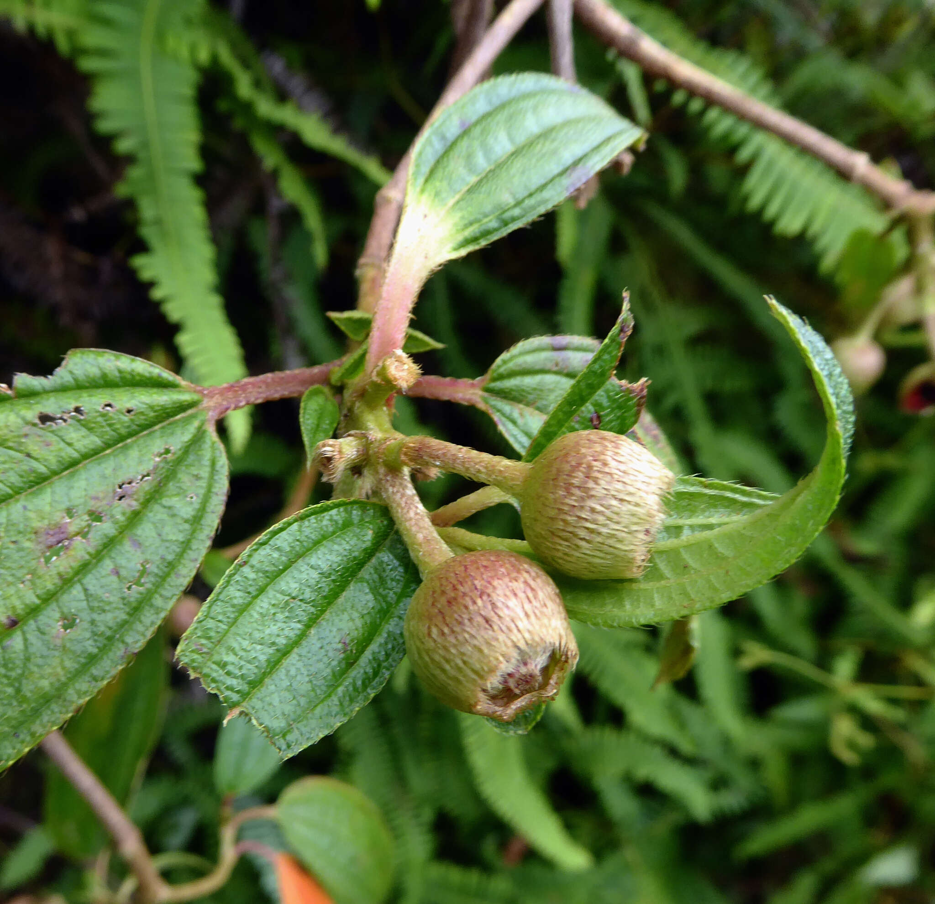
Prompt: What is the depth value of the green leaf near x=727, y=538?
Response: Around 7.1 cm

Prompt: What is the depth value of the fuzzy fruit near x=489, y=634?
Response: Around 6.8 cm

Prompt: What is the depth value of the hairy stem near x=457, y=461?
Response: Around 7.8 cm

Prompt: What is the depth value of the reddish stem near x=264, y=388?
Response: Around 8.7 cm

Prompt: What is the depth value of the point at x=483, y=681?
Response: Around 7.0 cm

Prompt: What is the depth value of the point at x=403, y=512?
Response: Around 7.9 cm

